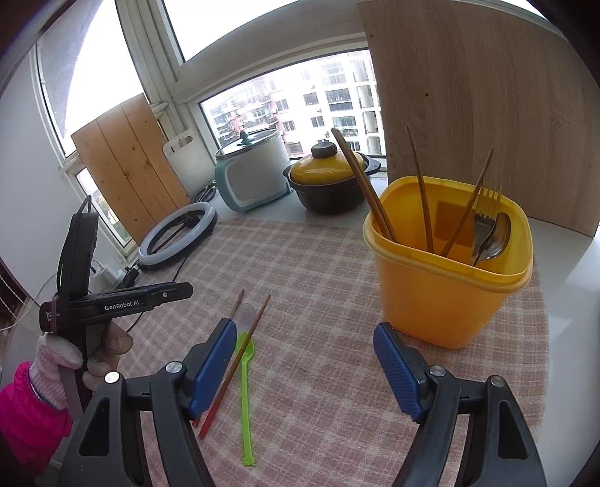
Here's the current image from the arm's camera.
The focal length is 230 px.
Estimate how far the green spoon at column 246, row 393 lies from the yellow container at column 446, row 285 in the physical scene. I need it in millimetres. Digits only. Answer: 240
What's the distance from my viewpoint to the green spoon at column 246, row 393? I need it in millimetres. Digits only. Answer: 236
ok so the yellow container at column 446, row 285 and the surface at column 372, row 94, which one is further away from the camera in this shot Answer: surface at column 372, row 94
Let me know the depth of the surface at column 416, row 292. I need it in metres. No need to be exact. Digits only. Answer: 0.17
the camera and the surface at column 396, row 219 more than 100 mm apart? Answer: Yes.
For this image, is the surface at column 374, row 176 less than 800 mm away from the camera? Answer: Yes.
